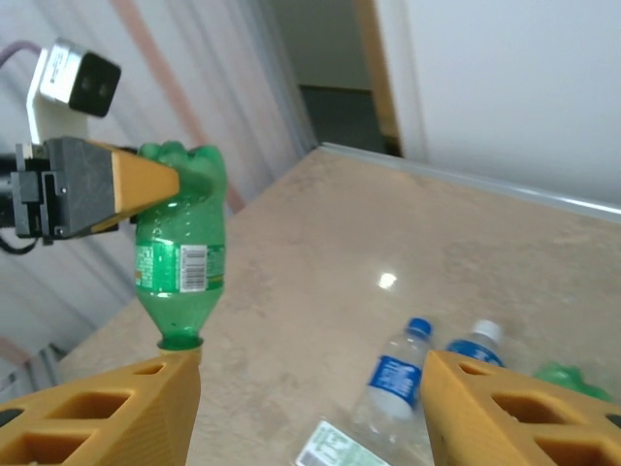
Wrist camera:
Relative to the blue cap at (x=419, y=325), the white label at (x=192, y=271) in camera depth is closer.
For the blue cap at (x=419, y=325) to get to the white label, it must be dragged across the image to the left.
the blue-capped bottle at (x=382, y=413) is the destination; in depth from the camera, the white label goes farther
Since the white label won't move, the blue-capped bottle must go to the left in the image to meet it.
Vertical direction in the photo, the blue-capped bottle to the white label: up.
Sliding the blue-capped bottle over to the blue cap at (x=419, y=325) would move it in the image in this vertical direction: up.
